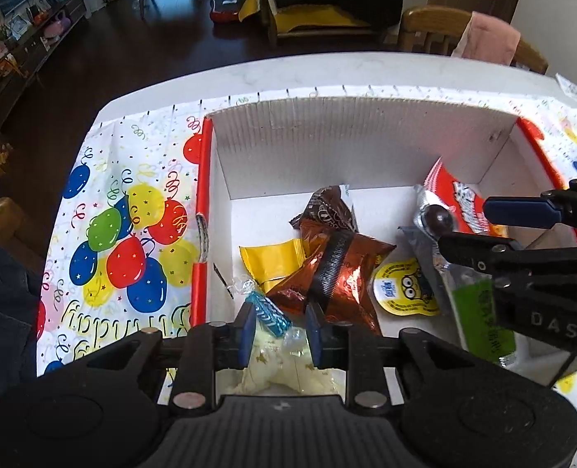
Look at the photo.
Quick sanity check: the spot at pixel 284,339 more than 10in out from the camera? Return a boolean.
false
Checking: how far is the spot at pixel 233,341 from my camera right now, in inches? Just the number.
4.0
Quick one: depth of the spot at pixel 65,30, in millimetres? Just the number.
2124
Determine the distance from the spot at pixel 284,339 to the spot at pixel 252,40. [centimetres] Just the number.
215.3
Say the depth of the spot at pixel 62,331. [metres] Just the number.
0.230
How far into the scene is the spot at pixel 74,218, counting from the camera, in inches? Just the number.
11.5
